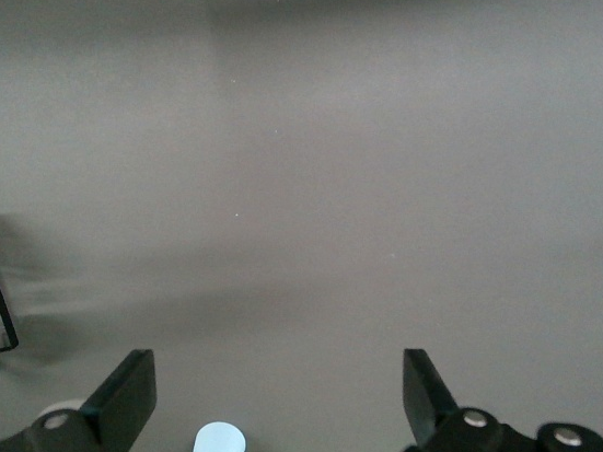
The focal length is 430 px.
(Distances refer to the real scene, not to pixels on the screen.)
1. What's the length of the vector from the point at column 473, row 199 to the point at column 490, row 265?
Somewhere around 9.8 centimetres.
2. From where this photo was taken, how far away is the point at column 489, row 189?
Maybe 56.0 centimetres.
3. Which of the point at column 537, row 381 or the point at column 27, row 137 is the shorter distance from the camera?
Looks like the point at column 27, row 137.
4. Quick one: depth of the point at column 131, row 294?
It's 59.2 centimetres away.
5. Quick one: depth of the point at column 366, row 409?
About 63.9 centimetres.
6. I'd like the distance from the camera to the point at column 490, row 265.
58.6 centimetres or so.
